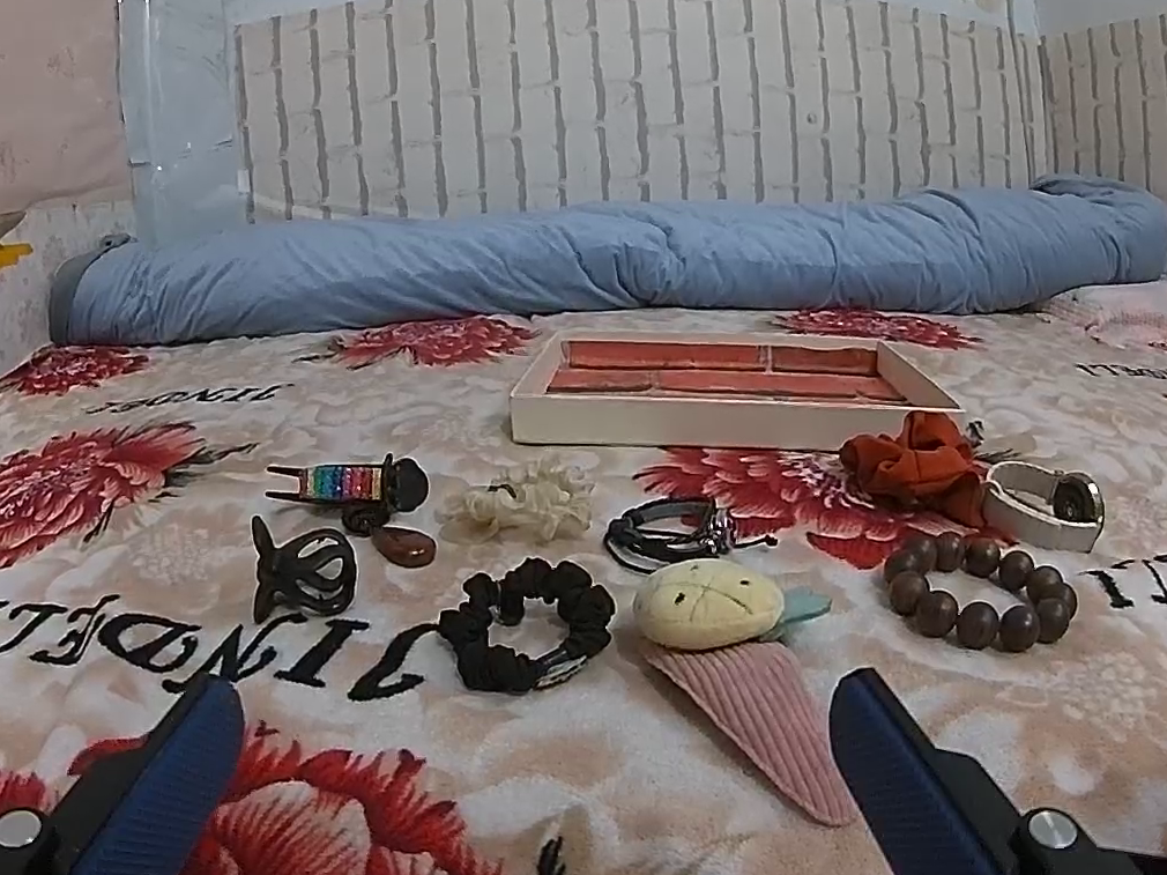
If the orange scrunchie @ 927,466 is towed to the left on screen, is it being pulled toward the black scrunchie @ 490,669?
A. yes
B. no
A. yes
So that the arms' paths don't cross, which object should the left-hand arm in the image handle, the orange scrunchie @ 927,466 or the black scrunchie @ 490,669?
A. the orange scrunchie
B. the black scrunchie
B. the black scrunchie
Scanning the photo from top to bottom, do you reach the black scrunchie @ 490,669 before the orange scrunchie @ 927,466?
A. yes
B. no
B. no
If pixel rows were numbered from the bottom of the photo upward, which of the black scrunchie @ 490,669 or the orange scrunchie @ 927,466 would sit on a lower-numbered row?
A. the black scrunchie
B. the orange scrunchie
A. the black scrunchie
